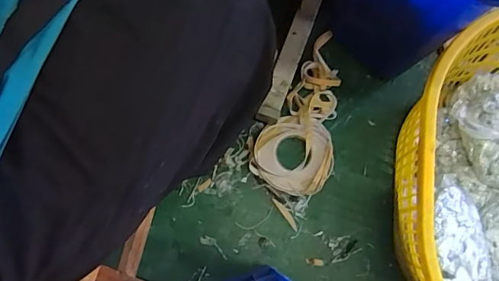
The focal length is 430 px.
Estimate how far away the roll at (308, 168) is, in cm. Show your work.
Endpoints: (251, 160), (333, 160)
Physical size: about 17.8 cm
Size in pixels = 333 - 251 = 82 px
Depth = focal length * physical size / size in pixels = 430 * 17.8 / 82 = 93.3 cm
